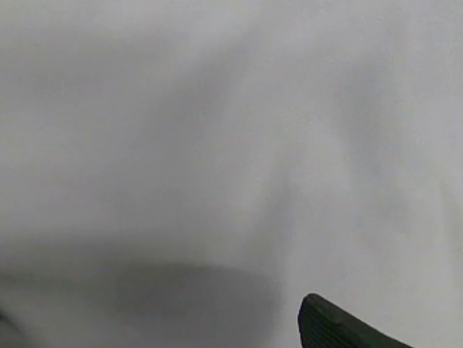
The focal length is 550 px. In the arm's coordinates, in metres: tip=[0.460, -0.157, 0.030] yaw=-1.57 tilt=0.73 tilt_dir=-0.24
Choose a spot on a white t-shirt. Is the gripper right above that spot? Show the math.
White t-shirt: pixel (175, 107)
Spot straight below the gripper: (135, 296)
Error right in the picture ≈ 0.012 m
Error up in the picture ≈ 0.053 m
Picture right, in the arm's axes = (cos(yaw), sin(yaw)) = (cos(-1.57), sin(-1.57)) = (0.001, -1.000)
Picture up, in the arm's axes = (-sin(yaw), cos(yaw)) = (1.000, 0.001)
Move = error right × picture right + error up × picture up = 0.012 × (0.001, -1.000) + 0.053 × (1.000, 0.001) = (0.053, -0.012) m
New position = tip + move = (0.460, -0.157) + (0.053, -0.012) = (0.513, -0.169) m
Distance to move = √(0.053² + (-0.012)²) = 0.054 m
Lined up (within 0.02 m)? 0.054 ≥ 0.02, so no
